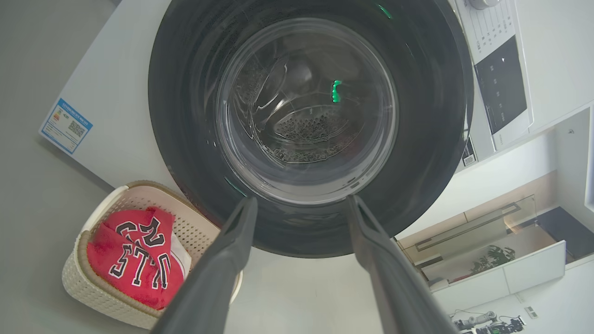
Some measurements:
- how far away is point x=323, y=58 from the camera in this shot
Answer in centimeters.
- About 36.8 centimeters.
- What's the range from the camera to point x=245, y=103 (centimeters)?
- The depth is 39.8 centimeters.
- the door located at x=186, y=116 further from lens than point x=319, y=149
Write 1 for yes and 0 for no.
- 0
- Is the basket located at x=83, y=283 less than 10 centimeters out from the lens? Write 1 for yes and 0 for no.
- 0
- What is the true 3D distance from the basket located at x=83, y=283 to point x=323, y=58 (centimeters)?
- Roughly 45.6 centimeters.
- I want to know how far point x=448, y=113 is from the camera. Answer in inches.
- Roughly 13.1 inches from the viewpoint.
